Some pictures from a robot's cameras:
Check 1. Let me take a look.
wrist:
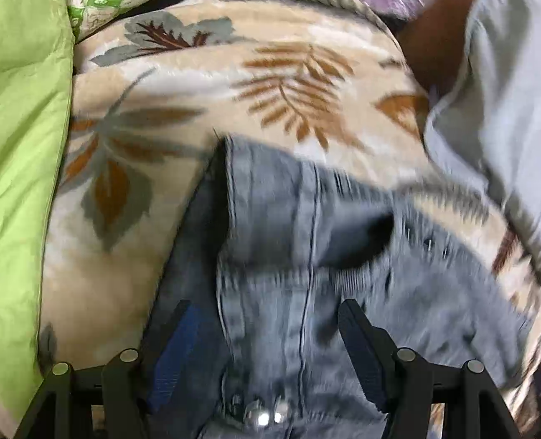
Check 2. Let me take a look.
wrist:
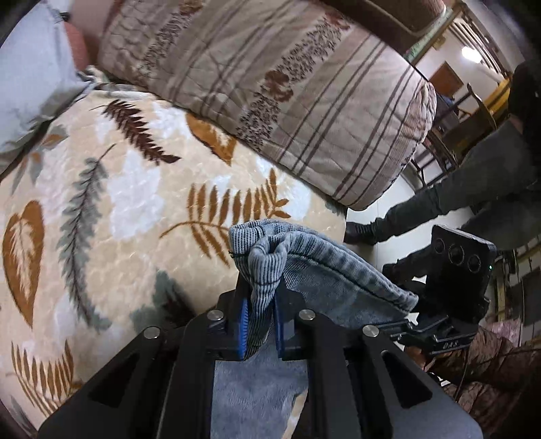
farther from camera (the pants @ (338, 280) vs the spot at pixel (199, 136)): The spot at pixel (199, 136)
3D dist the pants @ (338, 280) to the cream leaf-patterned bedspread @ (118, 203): 264 mm
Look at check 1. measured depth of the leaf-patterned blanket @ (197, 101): 196 mm
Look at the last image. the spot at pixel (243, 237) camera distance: 105 mm
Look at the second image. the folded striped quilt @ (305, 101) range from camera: 285 mm
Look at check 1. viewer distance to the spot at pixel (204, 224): 167 mm
